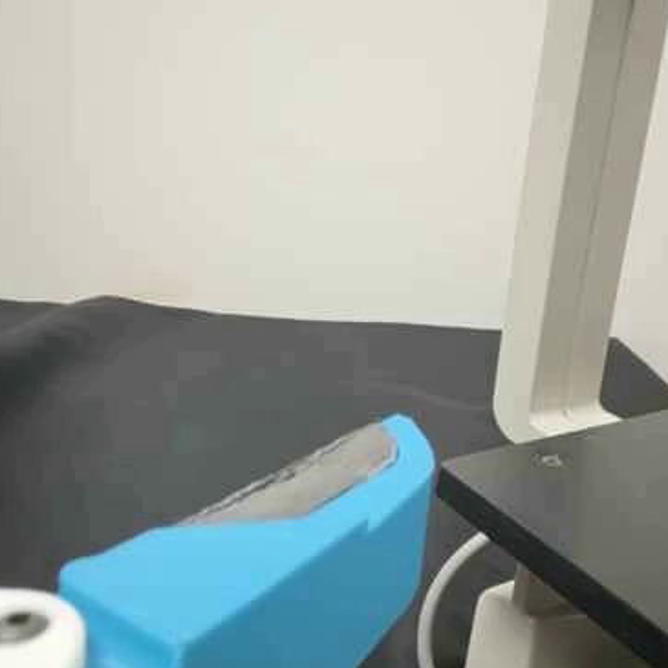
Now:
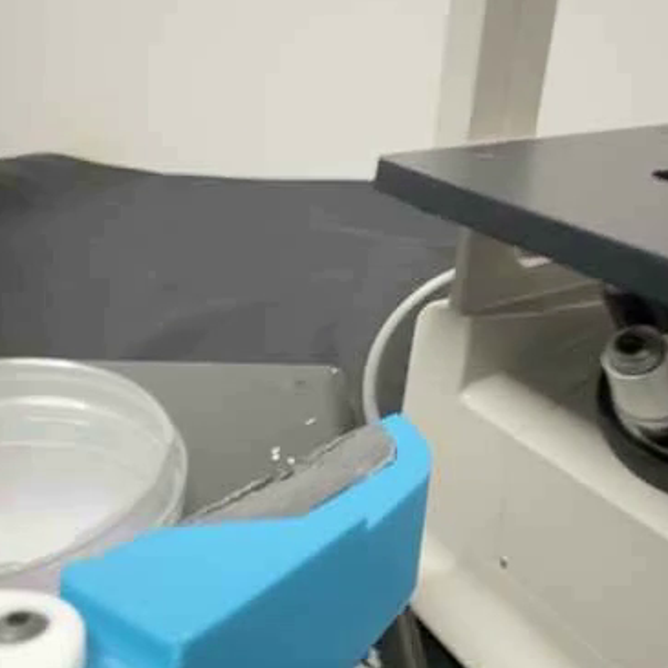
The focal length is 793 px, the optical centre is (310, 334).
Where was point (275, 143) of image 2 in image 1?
[326, 287]
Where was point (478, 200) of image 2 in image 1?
[544, 553]
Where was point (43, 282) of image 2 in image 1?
[94, 453]
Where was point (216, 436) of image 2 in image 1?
out of view
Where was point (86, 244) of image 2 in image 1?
[139, 405]
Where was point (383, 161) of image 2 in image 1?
[441, 470]
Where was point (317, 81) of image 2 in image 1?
[368, 229]
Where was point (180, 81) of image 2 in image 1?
[236, 229]
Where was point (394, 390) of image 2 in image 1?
[449, 613]
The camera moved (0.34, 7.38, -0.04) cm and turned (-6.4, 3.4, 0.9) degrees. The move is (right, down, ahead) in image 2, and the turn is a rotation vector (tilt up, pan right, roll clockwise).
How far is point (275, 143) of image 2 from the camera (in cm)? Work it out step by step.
Match in image 1: (326, 287)
Lens distortion: small
Without the rotation = (326, 287) rotated by (6.4, -3.4, -0.9) degrees = (277, 197)
Shift in y = 197 - 143 = 54 px
Pixels from centre = 197 - 334 = -137 px
Depth = (focal length × move down - pixels from centre × move ahead) / shift = (793 × 7.38 - (-137) × (-0.04)) / 54 = (5852.34 - 5.48) / 54 = 5846.86 / 54 = 108.3 cm
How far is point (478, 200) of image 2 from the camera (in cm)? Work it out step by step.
Match in image 1: (544, 553)
Lens distortion: small
Without the rotation = (544, 553) rotated by (6.4, -3.4, -0.9) degrees = (491, 454)
Shift in y = 454 - 200 = 254 px
Pixels from centre = 454 - 334 = 120 px
Depth = (focal length × move down - pixels from centre × move ahead) / shift = (793 × 7.38 - 120 × (-0.04)) / 254 = (5852.34 - (-4.8)) / 254 = 5857.14 / 254 = 23.1 cm
